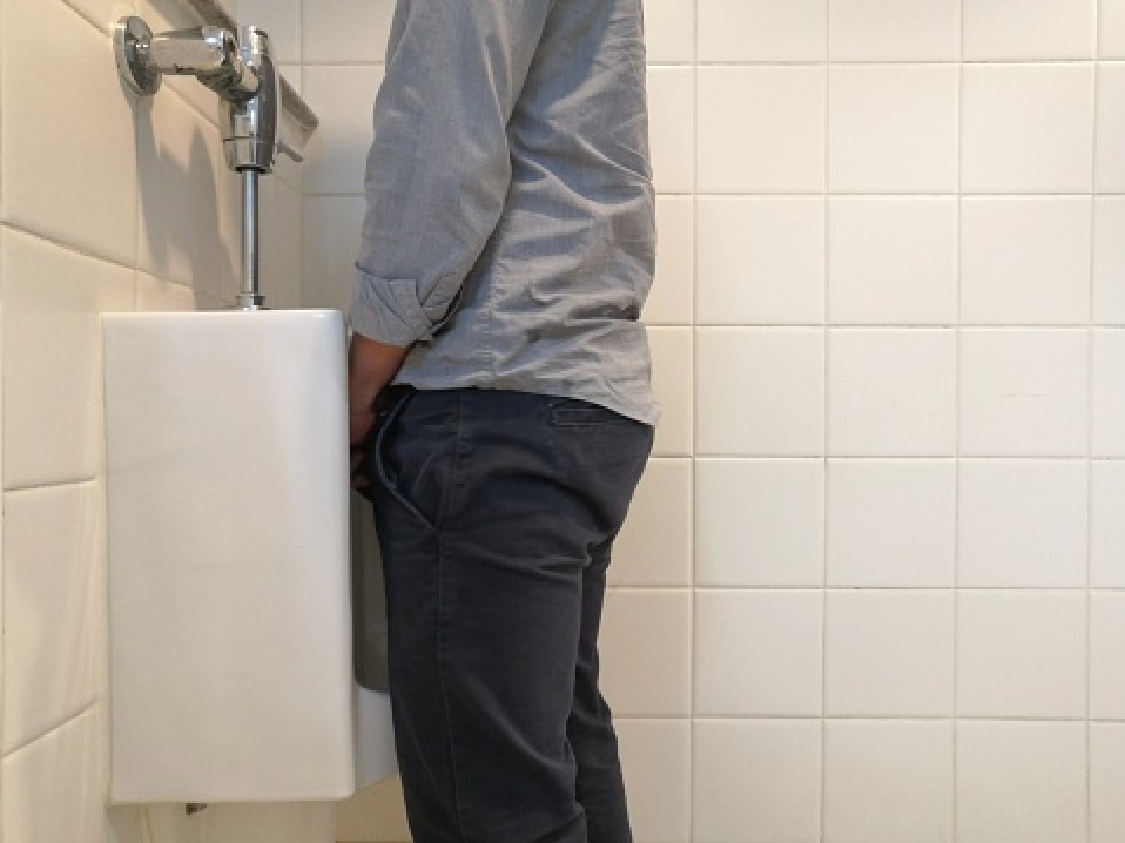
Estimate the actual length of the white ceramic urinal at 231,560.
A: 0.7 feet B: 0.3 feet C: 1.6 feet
C
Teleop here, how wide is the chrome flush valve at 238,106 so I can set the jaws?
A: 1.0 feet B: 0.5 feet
B
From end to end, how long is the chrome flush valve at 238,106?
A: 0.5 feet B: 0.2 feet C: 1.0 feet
C
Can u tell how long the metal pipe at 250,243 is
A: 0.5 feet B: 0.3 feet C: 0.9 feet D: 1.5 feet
A
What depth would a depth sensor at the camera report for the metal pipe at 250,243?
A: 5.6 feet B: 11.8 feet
A
